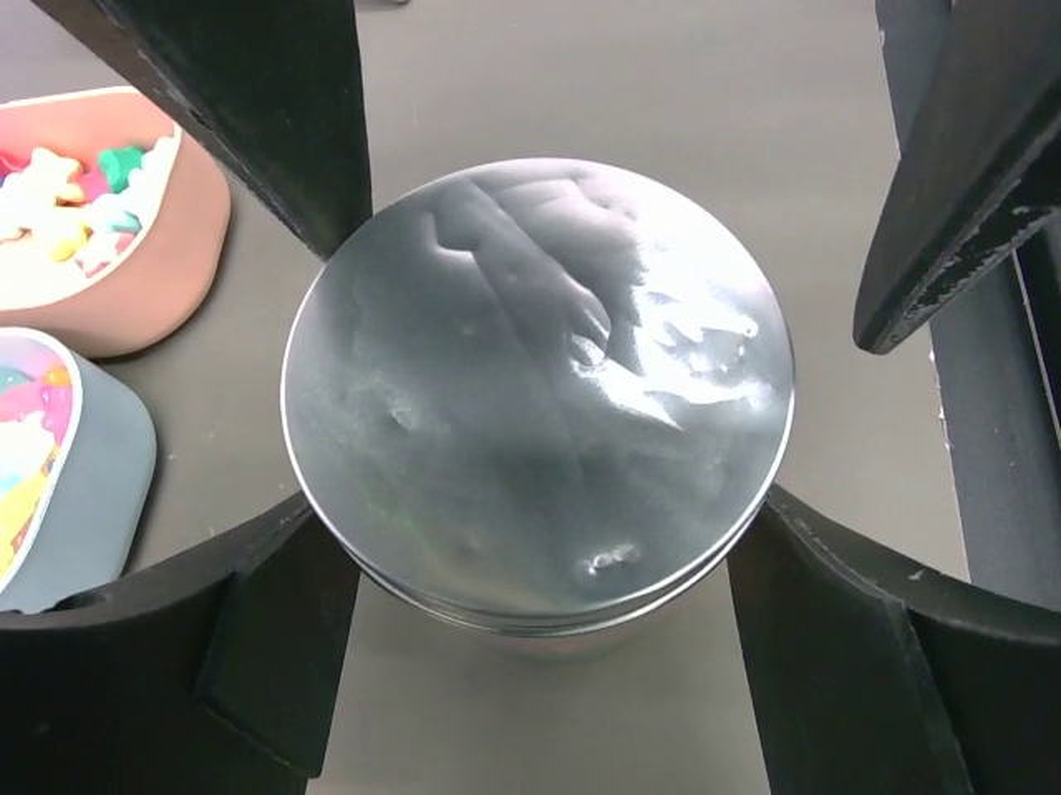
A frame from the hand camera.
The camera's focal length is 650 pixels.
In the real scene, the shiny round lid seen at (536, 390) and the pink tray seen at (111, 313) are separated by 19.6 centimetres, point to point.
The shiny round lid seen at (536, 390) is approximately 7.8 centimetres in width.
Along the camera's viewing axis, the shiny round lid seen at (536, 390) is 9.7 centimetres out.
